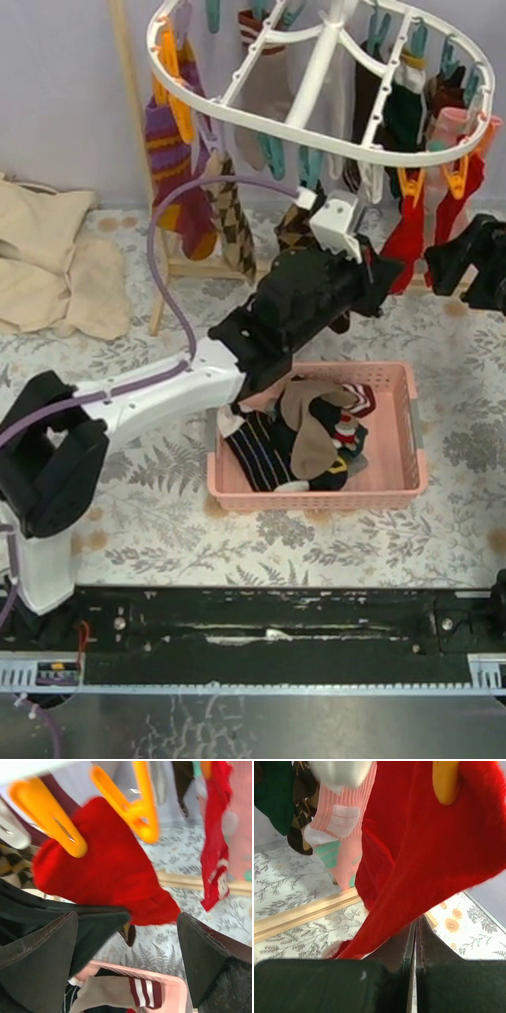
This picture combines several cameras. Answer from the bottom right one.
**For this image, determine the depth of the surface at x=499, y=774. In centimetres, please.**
6.1 centimetres.

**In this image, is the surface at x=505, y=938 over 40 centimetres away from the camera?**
Yes.

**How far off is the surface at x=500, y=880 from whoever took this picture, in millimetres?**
553 millimetres.

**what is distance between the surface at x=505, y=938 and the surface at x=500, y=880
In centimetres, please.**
15.2 centimetres.

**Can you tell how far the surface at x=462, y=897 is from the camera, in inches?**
22.3 inches.

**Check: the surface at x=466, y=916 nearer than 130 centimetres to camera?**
Yes.

